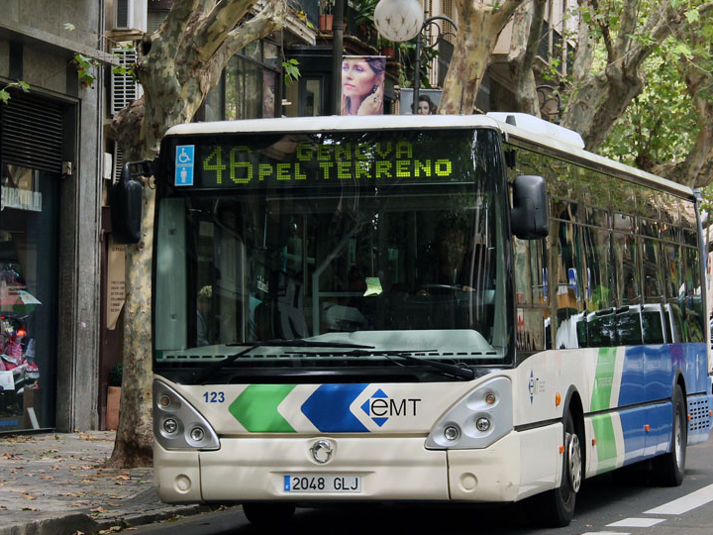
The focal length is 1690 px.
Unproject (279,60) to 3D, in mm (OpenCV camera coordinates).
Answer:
(-1308, -3518, 28694)

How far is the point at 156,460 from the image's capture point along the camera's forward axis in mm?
11103

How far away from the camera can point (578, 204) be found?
12.9 metres

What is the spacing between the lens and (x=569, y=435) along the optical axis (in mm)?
12116

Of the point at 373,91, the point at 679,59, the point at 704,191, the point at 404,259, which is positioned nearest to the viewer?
the point at 404,259

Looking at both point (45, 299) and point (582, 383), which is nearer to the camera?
point (582, 383)

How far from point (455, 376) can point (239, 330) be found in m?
1.44

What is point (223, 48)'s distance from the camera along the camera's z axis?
52.9 feet

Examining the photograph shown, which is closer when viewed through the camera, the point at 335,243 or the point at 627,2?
the point at 335,243

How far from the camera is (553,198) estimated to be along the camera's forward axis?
12.1 m

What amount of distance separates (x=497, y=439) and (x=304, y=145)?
2294 mm

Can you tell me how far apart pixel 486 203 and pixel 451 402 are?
1302mm

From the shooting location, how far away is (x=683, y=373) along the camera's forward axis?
54.2ft

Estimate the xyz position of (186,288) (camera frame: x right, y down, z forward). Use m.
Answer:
(-1.11, 0.14, 11.06)

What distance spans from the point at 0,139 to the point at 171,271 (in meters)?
8.97

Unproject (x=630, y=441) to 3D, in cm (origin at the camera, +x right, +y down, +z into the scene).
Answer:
(226, 144, 1400)

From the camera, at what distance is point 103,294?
22.5 meters

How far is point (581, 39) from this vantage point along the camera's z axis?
96.8ft

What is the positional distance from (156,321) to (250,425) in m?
0.96

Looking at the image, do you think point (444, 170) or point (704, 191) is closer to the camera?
point (444, 170)

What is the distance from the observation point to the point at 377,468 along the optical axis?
34.8 ft

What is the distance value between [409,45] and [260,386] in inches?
964

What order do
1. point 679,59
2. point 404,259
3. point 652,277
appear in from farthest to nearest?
point 679,59 → point 652,277 → point 404,259
